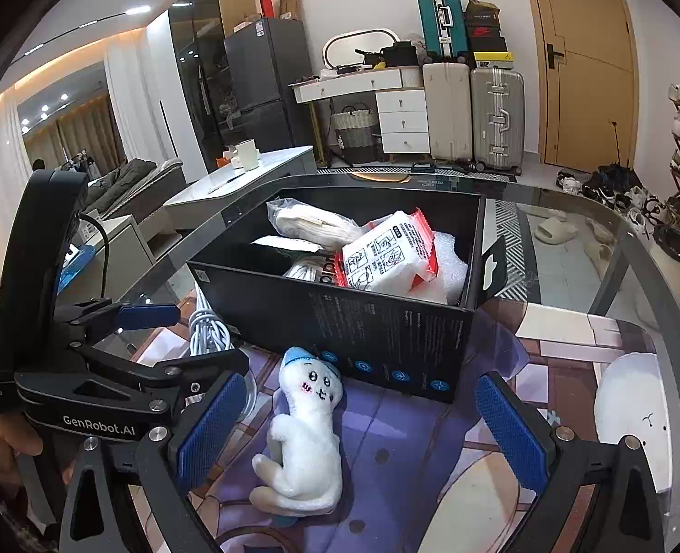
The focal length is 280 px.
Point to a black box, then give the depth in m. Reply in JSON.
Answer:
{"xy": [385, 341], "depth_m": 0.126}

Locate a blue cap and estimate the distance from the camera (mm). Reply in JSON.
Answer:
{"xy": [297, 355], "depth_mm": 150}

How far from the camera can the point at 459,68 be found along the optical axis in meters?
1.255

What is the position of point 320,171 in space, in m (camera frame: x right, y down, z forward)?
(-0.158, -0.819, 2.089)

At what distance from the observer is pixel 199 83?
2.090 meters

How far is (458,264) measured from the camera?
17.0cm

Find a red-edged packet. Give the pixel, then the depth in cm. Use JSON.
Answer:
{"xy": [385, 258], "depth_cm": 15.6}

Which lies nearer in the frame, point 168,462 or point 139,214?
point 168,462

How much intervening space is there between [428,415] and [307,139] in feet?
7.863

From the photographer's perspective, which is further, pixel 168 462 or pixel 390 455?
pixel 390 455

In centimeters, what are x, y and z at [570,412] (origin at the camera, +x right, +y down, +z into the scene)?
(13.2, 7.7, 10.7)

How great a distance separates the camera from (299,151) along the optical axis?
119.5 centimetres

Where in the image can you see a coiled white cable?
(206,327)

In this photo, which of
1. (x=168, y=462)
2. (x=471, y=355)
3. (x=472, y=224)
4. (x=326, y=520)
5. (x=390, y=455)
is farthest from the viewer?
(x=472, y=224)

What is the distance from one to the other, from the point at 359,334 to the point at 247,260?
12.8 centimetres

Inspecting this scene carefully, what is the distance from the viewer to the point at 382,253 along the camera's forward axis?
0.159 meters

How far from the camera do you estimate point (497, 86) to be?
1194 millimetres

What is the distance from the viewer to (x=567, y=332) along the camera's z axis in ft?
0.490

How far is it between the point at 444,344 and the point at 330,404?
0.068 meters

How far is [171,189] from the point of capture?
160.4cm

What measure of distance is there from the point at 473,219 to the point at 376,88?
1866 mm
